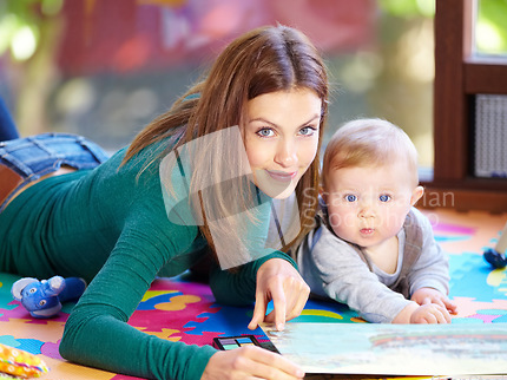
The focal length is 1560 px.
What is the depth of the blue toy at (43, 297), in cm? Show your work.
Edges: (11, 291), (85, 287)
Actual size ≈ 9.9 cm
Size in the image = √((85 - 11)² + (291 - 287)²) = 74 px
Depth = focal length · actual size / size in the image = 1560 · 9.9 / 74 = 208.7 cm
